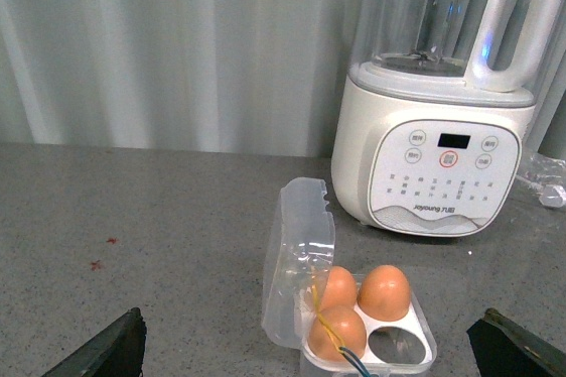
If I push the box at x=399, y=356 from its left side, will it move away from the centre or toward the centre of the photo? Away from the centre.
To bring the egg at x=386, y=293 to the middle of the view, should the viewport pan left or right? Right.
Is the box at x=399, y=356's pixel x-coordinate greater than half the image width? Yes.
